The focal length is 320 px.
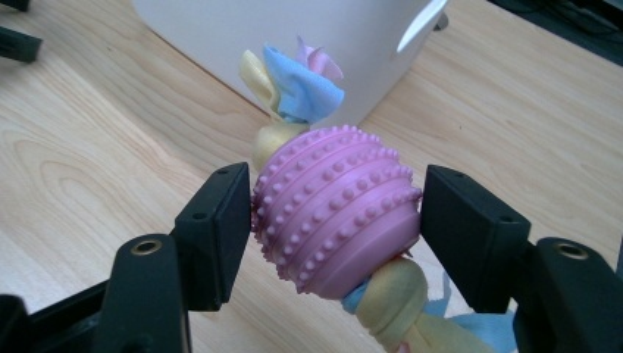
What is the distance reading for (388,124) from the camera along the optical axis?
290 millimetres

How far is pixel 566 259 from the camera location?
6.3 centimetres

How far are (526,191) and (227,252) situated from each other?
284 mm

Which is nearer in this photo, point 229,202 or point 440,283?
point 229,202

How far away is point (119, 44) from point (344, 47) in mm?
239

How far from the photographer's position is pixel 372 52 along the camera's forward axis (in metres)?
0.185

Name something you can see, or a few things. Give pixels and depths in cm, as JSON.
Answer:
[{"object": "fleece tails", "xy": [297, 72], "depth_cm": 10.7}, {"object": "pink studded ball", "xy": [337, 211], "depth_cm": 8.7}]

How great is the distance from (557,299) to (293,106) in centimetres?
9.4

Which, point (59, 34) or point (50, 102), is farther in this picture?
point (59, 34)

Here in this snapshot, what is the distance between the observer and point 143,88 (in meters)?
0.278

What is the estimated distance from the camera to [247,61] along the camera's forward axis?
0.415ft

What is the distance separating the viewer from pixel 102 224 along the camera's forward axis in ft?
0.723

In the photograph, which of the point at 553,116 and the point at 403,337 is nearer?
the point at 403,337

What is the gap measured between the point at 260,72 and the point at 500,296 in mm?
106

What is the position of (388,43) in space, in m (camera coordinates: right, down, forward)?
(0.046, -0.079, 0.190)

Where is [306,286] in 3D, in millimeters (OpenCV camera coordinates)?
(-1, 32, 92)

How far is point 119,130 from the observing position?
0.256 metres

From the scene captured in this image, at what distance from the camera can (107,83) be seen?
0.907 ft
